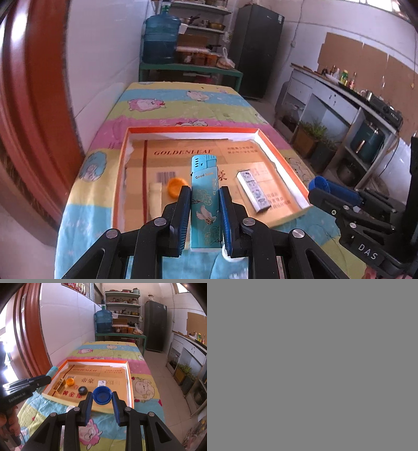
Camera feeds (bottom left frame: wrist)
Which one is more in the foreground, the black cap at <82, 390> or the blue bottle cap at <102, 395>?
blue bottle cap

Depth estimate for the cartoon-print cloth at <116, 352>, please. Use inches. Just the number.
19.7

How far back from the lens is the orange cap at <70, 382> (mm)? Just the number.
276

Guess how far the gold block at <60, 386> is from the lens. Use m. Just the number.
0.257

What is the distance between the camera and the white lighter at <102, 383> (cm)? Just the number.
26.2

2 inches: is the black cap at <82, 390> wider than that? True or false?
False.

